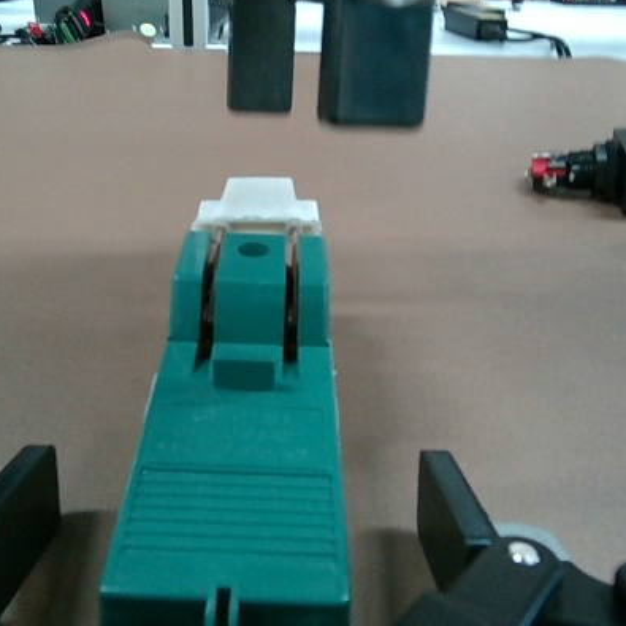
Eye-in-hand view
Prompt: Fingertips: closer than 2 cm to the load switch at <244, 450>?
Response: No

